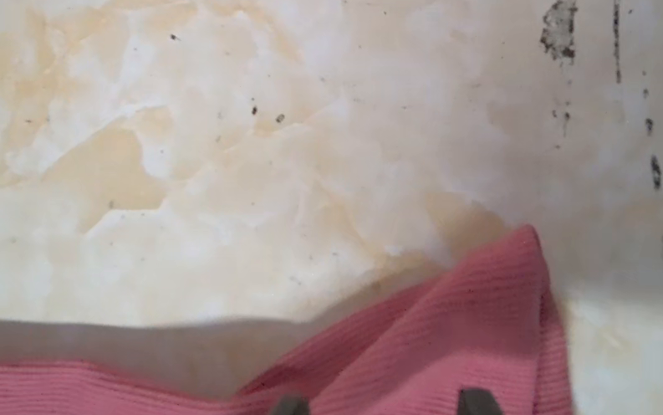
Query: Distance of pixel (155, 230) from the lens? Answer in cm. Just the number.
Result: 18.0
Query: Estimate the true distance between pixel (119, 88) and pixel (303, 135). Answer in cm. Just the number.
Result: 6.5
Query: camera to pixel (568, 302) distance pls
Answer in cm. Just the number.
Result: 15.0
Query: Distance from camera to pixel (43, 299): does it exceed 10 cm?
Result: yes
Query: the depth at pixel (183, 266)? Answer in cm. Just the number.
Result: 17.7
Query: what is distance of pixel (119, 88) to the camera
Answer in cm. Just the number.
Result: 18.5
